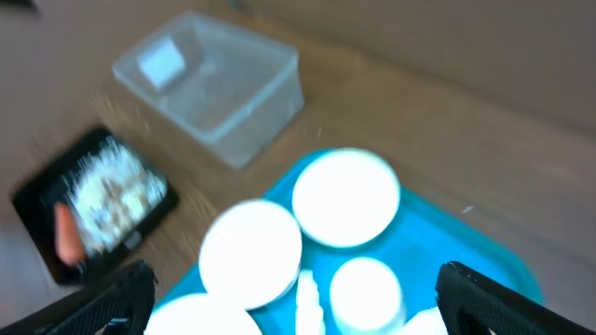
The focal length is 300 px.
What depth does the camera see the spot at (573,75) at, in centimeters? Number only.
33.6
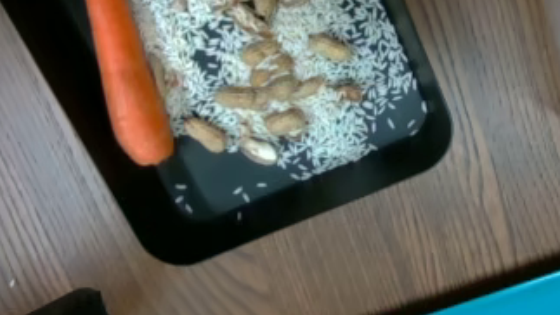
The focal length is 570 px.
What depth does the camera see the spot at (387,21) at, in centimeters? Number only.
31.3
